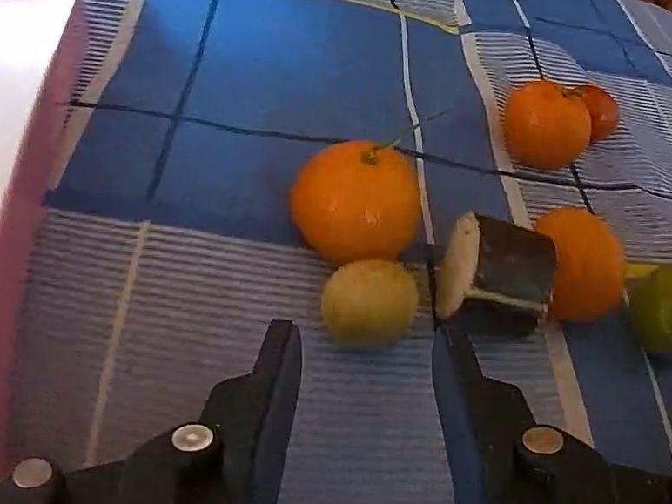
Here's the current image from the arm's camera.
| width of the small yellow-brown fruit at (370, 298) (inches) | 1 |
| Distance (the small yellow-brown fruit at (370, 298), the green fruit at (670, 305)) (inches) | 4 |
